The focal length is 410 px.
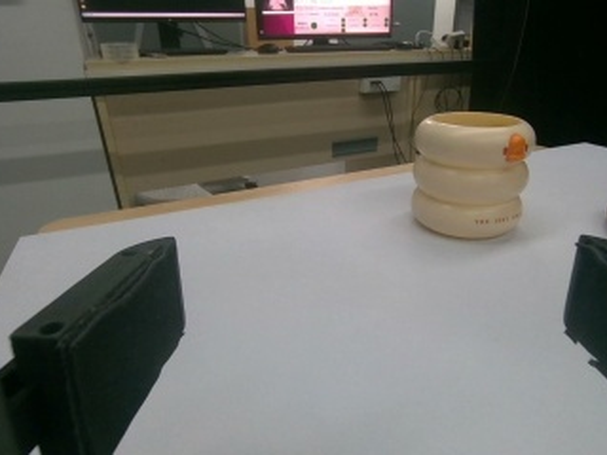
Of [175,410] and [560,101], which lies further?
[560,101]

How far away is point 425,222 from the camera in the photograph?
0.376m

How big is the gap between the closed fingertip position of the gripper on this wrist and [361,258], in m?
0.233

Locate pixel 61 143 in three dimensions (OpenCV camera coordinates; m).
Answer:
(-0.730, -0.256, 1.286)

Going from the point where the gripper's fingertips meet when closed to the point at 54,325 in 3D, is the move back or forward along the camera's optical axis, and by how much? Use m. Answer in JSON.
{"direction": "back", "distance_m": 0.050}

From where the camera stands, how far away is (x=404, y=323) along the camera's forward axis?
261 millimetres

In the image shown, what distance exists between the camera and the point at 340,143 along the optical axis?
1.670 metres

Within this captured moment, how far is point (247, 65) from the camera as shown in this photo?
139.5 centimetres

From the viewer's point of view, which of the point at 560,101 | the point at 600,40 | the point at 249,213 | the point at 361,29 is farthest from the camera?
the point at 361,29

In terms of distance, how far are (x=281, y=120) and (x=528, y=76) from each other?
2.921ft

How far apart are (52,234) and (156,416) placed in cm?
28.5

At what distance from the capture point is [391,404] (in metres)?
0.203

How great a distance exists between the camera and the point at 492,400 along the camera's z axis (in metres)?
0.201

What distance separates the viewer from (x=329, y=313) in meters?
0.275

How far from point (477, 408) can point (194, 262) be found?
0.240 m

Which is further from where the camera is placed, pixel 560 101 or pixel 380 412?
pixel 560 101

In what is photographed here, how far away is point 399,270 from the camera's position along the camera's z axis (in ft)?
1.057

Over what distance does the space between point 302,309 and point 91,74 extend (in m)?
1.244

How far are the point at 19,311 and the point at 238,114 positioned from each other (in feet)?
4.152

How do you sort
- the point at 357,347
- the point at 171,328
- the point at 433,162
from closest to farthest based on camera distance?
the point at 171,328, the point at 357,347, the point at 433,162

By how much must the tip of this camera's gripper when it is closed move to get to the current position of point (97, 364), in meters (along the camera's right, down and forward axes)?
(-0.048, 0.013, -0.048)

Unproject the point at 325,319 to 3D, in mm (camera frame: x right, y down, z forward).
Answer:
(15, 60, 270)

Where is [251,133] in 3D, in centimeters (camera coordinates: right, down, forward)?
(-18.9, -34.4, 152.5)

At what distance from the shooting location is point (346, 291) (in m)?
0.300

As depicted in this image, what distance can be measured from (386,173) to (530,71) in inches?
44.07

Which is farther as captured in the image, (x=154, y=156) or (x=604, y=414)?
(x=154, y=156)

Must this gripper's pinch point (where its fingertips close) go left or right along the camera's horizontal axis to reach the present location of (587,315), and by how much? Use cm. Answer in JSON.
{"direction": "right", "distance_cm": 4.2}
